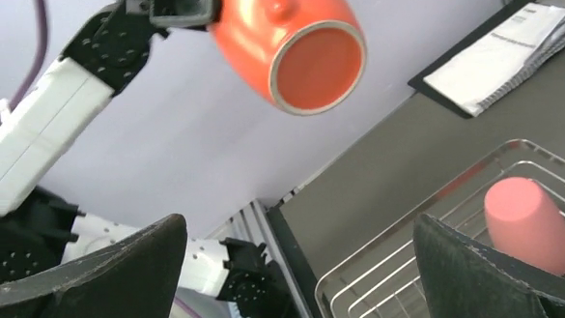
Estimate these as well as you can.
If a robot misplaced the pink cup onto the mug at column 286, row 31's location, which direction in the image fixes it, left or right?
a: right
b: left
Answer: a
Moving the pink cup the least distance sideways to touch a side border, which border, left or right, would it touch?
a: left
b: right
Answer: b
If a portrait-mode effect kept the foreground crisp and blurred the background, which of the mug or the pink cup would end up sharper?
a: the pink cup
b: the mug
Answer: b
